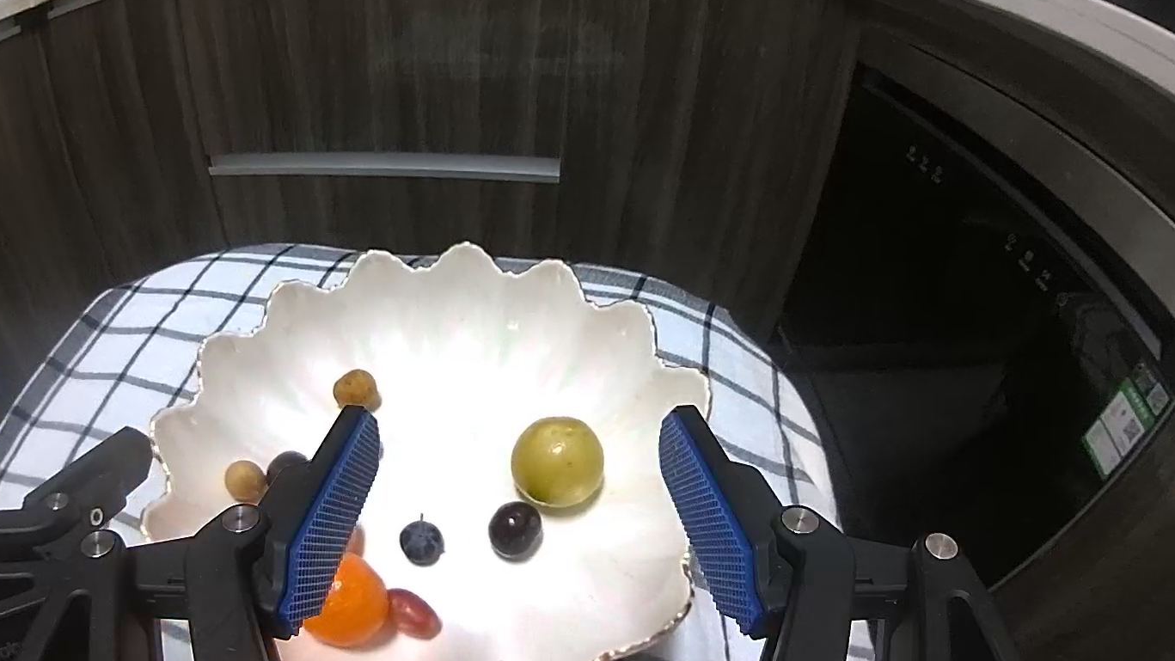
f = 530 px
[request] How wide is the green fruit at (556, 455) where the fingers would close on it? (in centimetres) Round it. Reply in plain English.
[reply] The green fruit at (556, 455) is approximately 5 cm in width.
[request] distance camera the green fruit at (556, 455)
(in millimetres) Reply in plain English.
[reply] Relative to the camera, the green fruit at (556, 455) sits at a depth of 245 mm.
